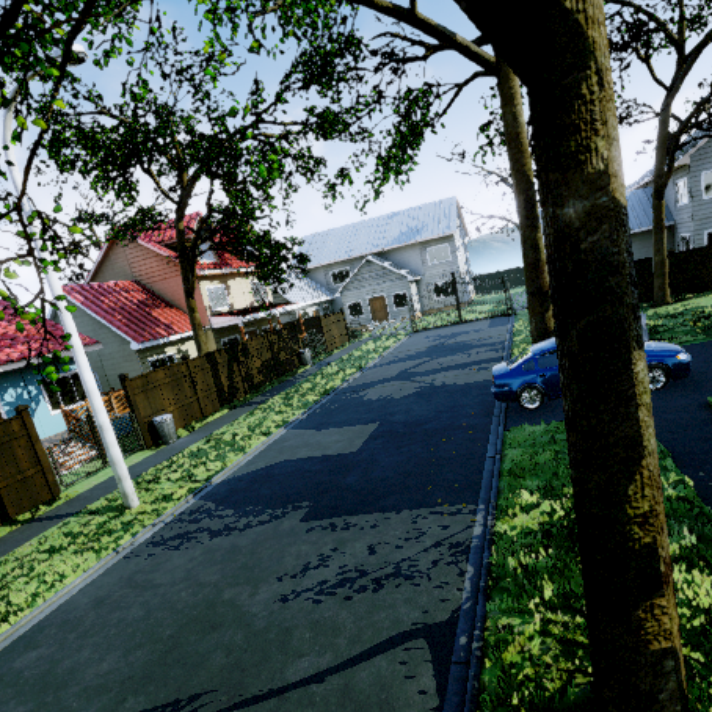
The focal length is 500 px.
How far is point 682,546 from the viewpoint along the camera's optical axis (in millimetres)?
5407

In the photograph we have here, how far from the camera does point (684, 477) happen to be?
23.2ft

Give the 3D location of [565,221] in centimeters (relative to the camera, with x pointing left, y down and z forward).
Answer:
(-126, -79, 305)

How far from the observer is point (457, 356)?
878 inches

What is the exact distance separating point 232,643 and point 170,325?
22.7m

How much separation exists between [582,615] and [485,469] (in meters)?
4.54

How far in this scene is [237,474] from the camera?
1264 cm

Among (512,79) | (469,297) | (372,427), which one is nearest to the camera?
(372,427)

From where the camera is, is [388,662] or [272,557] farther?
[272,557]

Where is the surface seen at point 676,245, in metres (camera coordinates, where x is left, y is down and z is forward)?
(-19.62, -6.61, 30.85)

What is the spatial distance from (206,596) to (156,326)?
20.6 metres

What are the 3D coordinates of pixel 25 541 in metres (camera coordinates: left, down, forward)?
(7.17, 4.08, 10.80)

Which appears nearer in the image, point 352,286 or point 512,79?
point 512,79

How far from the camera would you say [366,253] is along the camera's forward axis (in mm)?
44824

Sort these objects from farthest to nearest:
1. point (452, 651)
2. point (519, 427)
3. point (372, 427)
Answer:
point (372, 427) > point (519, 427) > point (452, 651)

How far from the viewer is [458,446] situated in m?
11.0

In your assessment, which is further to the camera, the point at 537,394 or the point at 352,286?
the point at 352,286

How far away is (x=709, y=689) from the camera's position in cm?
379

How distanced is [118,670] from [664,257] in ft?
79.3

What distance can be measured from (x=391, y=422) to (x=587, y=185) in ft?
37.8

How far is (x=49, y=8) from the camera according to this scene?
14384 millimetres

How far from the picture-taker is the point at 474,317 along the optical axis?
35.4 m

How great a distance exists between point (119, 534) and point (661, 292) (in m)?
22.8
